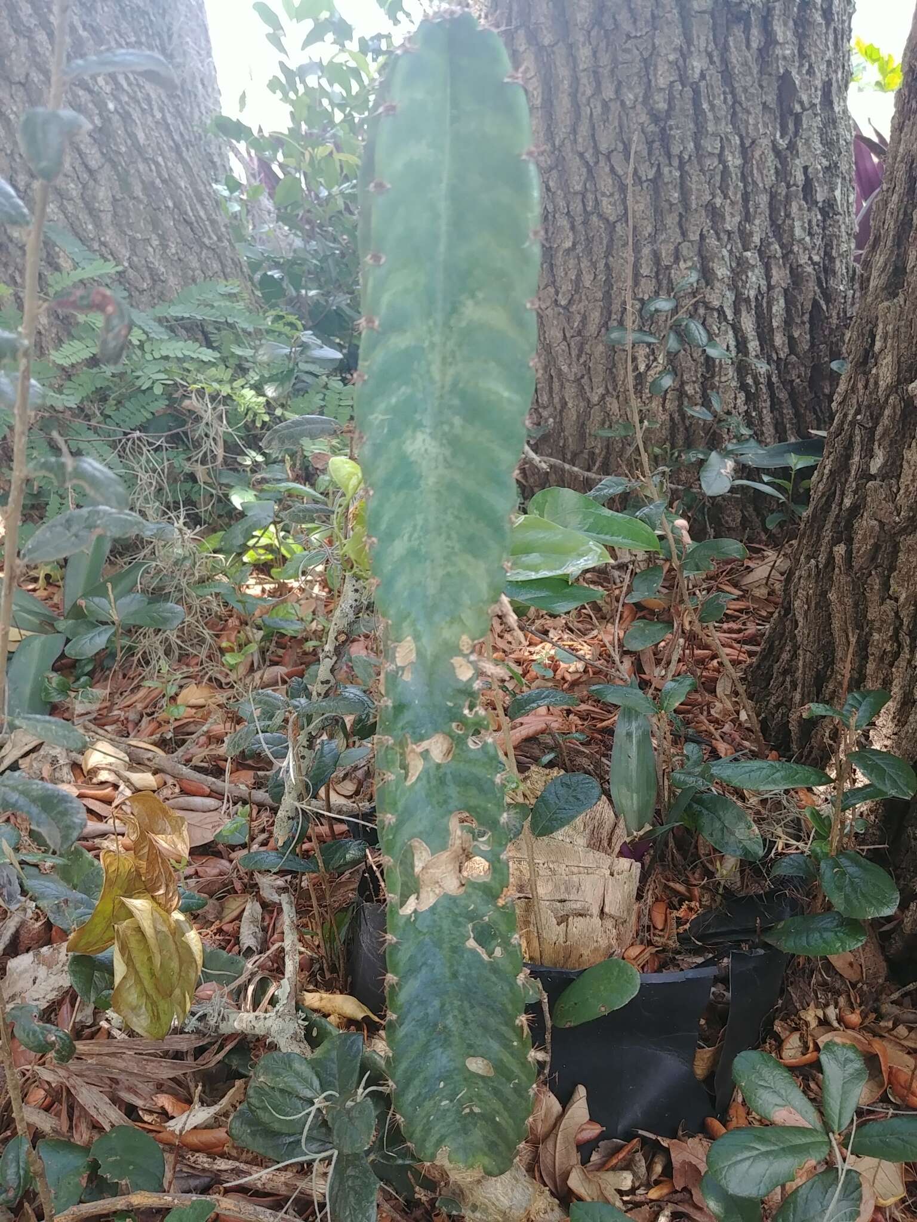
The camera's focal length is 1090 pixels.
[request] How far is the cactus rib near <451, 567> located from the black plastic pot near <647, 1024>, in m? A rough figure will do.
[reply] 0.33
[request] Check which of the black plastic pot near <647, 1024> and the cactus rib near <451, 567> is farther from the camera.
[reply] black plastic pot
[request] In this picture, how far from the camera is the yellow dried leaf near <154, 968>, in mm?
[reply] 568
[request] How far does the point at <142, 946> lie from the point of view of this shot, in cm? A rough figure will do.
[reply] 57
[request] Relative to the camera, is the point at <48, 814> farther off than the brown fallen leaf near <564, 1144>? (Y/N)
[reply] N
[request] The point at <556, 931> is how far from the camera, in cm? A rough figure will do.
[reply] 70
